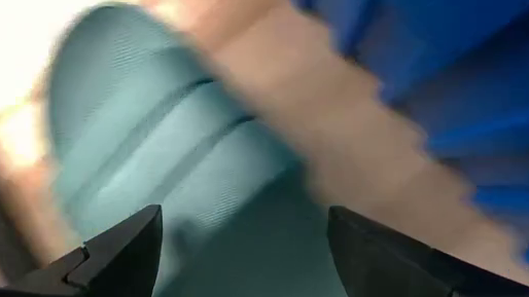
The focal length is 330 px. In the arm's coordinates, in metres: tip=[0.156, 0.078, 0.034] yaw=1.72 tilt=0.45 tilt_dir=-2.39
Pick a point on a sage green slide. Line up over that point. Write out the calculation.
Sage green slide: at (162, 143)
Where the gripper would land: (267, 202)
Gap right in the image ≈ -0.031 m
Gap up in the image ≈ 0.025 m
Image right, in the arm's axes = (cos(yaw), sin(yaw)) = (cos(1.72), sin(1.72)) = (-0.149, 0.989)
Image up, in the arm's axes = (-sin(yaw), cos(yaw)) = (-0.989, -0.149)
Move = gap right × image right + gap up × image up = -0.031 × (-0.149, 0.989) + 0.025 × (-0.989, -0.149) = (-0.020, -0.034) m
New position = tip + move = (0.156, 0.078) + (-0.020, -0.034) = (0.136, 0.044) m
Distance to move = √((-0.020)² + (-0.034)²) = 0.039 m
Lined up to begin with (within 0.02 m)? 0.039 ≥ 0.02, so no
